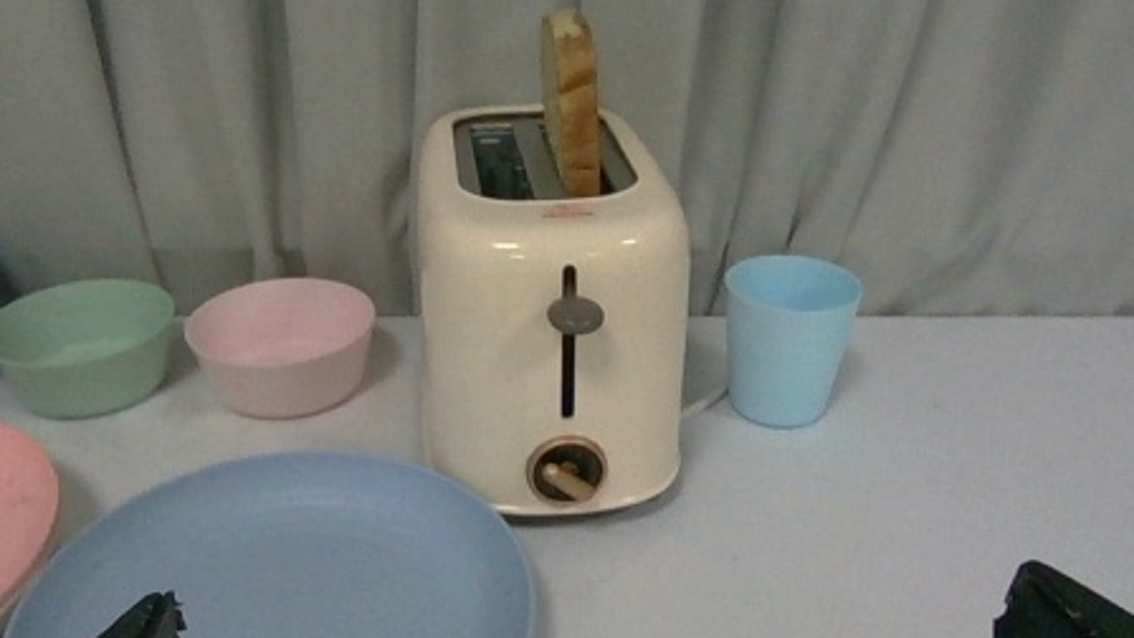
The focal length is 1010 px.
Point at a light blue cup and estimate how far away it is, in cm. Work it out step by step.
Position in the image: (788, 305)
Endpoints: (793, 256), (793, 426)
Size in the image = 426 - 256 = 170 px
Actual size ~ 10.3 cm
Distance from the camera = focal length * actual size / size in the image = 1010 * 10.3 / 170 = 61.2 cm
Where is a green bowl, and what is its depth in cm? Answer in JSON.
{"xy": [79, 322], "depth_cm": 67.7}
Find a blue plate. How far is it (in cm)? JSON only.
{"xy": [350, 588], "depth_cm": 47.6}
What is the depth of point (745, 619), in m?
0.46
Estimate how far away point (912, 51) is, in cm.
58.5
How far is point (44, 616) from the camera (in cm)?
43.8
